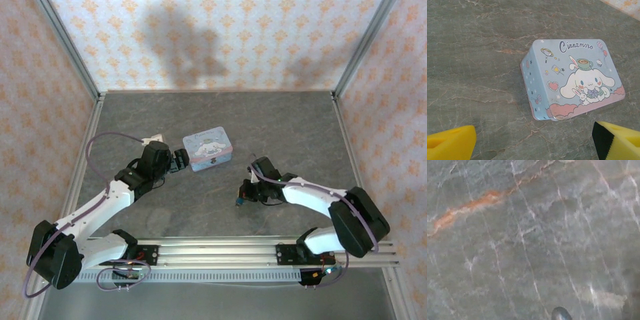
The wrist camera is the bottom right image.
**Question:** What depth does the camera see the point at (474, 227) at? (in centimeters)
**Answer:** I'd say 14.7 cm.

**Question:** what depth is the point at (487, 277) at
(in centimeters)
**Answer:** Approximately 14.9 cm.

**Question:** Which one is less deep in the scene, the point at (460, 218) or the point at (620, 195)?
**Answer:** The closer one is the point at (620, 195).

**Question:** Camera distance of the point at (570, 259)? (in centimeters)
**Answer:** Somewhere near 11.5 cm.

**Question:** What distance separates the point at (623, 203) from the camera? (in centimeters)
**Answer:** Looks like 9.6 cm.

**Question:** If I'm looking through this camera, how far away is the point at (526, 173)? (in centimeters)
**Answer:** Maybe 12.0 cm.

